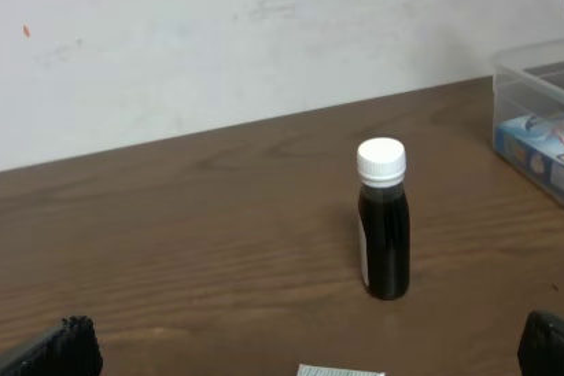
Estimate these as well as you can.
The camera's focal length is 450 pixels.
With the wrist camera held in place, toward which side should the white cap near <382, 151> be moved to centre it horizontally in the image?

Left

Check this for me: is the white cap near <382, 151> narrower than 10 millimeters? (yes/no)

No

